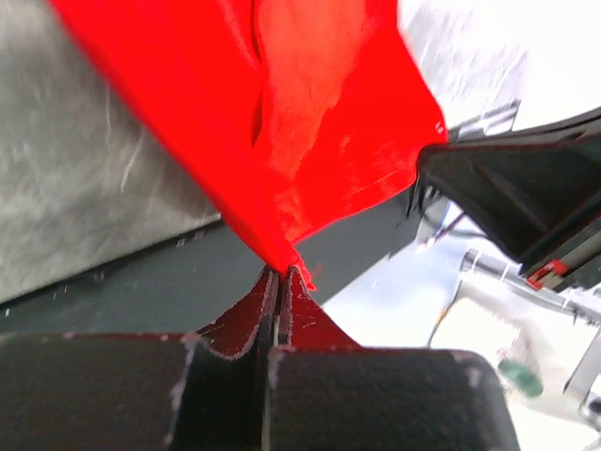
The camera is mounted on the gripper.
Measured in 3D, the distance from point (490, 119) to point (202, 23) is forty-nine centimetres.
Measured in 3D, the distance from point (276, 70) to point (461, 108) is thirty-one centimetres.
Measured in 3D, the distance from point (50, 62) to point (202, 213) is nine centimetres.
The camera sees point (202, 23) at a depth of fifteen centimetres.
